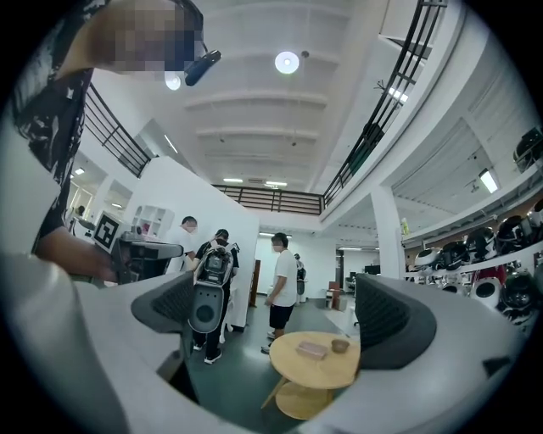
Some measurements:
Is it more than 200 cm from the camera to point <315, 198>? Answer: Yes.
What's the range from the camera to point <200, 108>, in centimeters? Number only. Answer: 389.7
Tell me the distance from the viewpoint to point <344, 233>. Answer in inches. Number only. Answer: 175.3
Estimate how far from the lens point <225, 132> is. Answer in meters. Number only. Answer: 4.867
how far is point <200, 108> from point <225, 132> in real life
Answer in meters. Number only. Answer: 1.452
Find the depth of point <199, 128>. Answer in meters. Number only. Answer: 4.759
